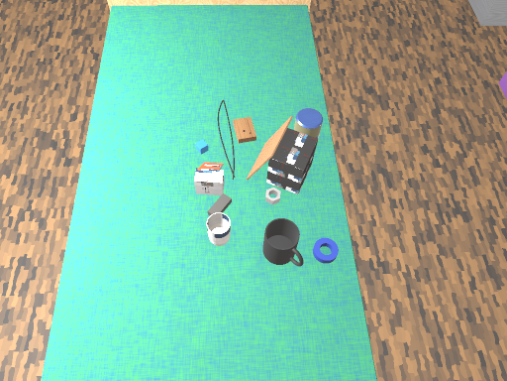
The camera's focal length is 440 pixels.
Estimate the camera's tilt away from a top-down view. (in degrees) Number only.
32
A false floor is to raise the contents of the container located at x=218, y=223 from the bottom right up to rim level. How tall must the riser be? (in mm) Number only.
71
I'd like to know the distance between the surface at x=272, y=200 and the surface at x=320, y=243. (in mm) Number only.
168
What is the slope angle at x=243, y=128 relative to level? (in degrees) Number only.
0
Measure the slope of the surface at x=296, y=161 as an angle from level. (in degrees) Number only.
1
